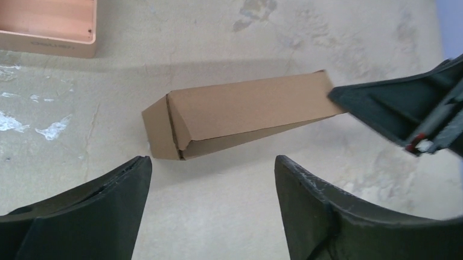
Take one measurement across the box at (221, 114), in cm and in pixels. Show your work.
True size ≈ 19.6 cm
Endpoints: (146, 133), (333, 86)
Size in the image = √((333 - 146)² + (133 - 86)²) = 193 px
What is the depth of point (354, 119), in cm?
43.3
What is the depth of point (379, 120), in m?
0.24
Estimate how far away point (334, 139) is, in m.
0.41
